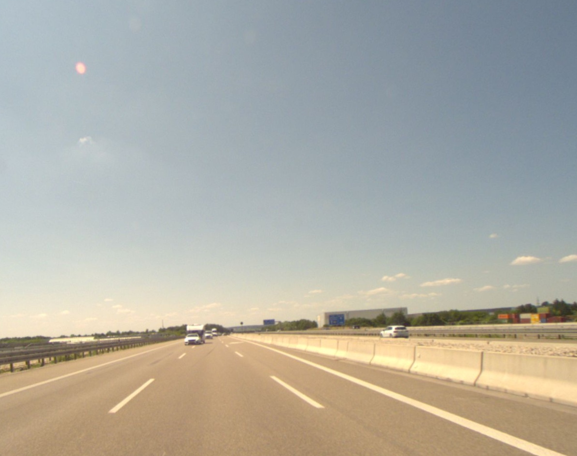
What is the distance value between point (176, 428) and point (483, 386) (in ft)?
24.4

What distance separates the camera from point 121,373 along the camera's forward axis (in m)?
16.5

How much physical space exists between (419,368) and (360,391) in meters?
3.50

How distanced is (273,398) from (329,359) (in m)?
12.7

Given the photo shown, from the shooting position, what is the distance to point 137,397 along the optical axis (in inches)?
403

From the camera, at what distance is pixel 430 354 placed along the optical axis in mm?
13411

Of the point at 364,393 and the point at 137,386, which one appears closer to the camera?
the point at 364,393

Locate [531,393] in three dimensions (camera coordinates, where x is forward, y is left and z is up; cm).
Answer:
(921, -476, -332)

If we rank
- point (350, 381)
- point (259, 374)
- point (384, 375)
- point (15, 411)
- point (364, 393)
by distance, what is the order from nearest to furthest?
point (15, 411), point (364, 393), point (350, 381), point (384, 375), point (259, 374)

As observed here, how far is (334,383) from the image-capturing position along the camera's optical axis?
41.8 ft

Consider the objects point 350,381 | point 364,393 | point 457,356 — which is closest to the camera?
point 364,393

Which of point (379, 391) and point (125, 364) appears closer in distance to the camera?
point (379, 391)

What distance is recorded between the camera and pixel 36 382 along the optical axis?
45.6ft

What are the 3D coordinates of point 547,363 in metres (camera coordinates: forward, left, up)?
(9.09, -4.90, -2.66)

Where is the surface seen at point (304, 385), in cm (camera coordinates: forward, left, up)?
(1214, -46, -441)

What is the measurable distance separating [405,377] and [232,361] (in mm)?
10853

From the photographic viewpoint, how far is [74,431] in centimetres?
651

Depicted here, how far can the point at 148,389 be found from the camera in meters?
11.7

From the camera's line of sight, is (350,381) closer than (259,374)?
Yes

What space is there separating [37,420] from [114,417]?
155 cm

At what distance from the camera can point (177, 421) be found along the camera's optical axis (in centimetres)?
737

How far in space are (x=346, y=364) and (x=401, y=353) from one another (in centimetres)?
392

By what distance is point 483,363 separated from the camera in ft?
35.8
